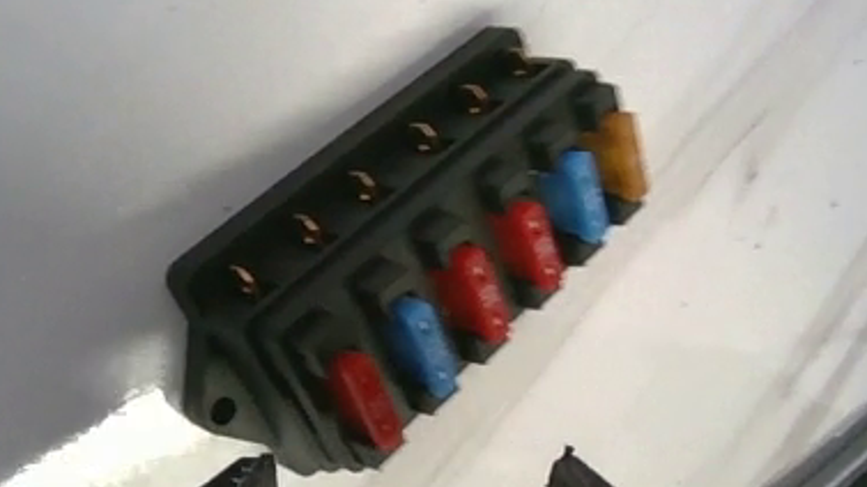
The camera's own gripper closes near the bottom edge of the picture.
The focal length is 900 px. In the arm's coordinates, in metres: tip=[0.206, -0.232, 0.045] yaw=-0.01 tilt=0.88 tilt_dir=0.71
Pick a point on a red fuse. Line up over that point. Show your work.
Red fuse: at (357, 389)
Where the gripper would land: (334, 444)
Gap right in the image ≈ 0.001 m
Gap up in the image ≈ 0.012 m
Image right, in the arm's axes = (cos(yaw), sin(yaw)) = (cos(-0.01), sin(-0.01)) = (1.000, -0.010)
Image up, in the arm's axes = (-sin(yaw), cos(yaw)) = (0.010, 1.000)
Move = gap right × image right + gap up × image up = 0.001 × (1.000, -0.010) + 0.012 × (0.010, 1.000) = (0.001, 0.012) m
New position = tip + move = (0.206, -0.232) + (0.001, 0.012) = (0.207, -0.220) m
Distance to move = √(0.001² + 0.012²) = 0.012 m
Lined up before moving (within 0.02 m)? 0.012 < 0.02, so yes
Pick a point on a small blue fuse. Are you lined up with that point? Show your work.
Small blue fuse: at (424, 354)
Where the gripper would land: (334, 444)
Gap right in the image ≈ 0.014 m
Gap up in the image ≈ 0.015 m
Image right, in the arm's axes = (cos(yaw), sin(yaw)) = (cos(-0.01), sin(-0.01)) = (1.000, -0.010)
Image up, in the arm's axes = (-sin(yaw), cos(yaw)) = (0.010, 1.000)
Move = gap right × image right + gap up × image up = 0.014 × (1.000, -0.010) + 0.015 × (0.010, 1.000) = (0.014, 0.015) m
New position = tip + move = (0.206, -0.232) + (0.014, 0.015) = (0.220, -0.217) m
Distance to move = √(0.014² + 0.015²) = 0.021 m
Lined up (within 0.02 m)? 0.021 ≥ 0.02, so no
